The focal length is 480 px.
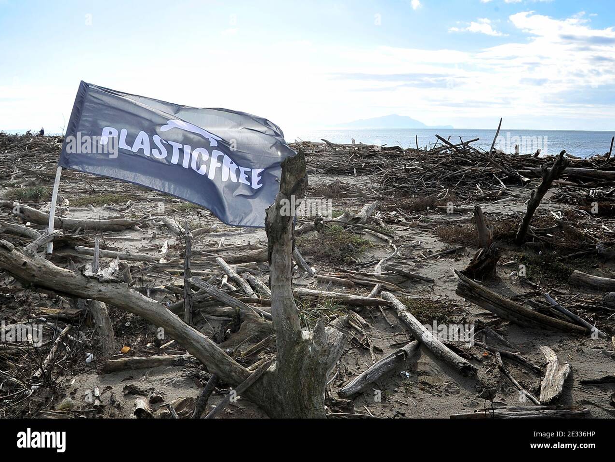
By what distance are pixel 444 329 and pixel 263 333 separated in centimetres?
222

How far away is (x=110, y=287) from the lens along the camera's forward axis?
405cm

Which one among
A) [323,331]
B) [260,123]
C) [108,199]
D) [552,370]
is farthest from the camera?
[108,199]

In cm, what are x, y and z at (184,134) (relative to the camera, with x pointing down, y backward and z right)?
(-124, -618, -158)

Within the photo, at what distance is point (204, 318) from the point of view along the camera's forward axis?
582cm

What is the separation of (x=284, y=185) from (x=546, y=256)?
5846 millimetres

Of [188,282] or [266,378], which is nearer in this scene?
[266,378]

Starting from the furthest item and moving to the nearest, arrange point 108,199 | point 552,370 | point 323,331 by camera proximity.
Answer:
point 108,199 > point 552,370 > point 323,331

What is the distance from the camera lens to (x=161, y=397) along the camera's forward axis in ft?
14.8

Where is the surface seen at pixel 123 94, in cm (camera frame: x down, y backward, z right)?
(-181, -639, -245)

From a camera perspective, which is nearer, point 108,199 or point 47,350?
point 47,350

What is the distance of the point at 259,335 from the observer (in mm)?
5432

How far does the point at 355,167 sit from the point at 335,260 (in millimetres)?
10122

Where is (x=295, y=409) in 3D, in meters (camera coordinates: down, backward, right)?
(1.46, -3.93, -0.10)

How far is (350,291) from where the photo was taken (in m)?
6.84

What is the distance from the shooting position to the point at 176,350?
5.29m

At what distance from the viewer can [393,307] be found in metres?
6.35

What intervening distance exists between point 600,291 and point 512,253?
5.48 ft

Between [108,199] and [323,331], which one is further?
[108,199]

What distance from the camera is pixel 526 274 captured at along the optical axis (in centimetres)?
732

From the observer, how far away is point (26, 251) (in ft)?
13.1

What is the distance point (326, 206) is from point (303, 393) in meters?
8.42

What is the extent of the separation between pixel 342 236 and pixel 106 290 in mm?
5508
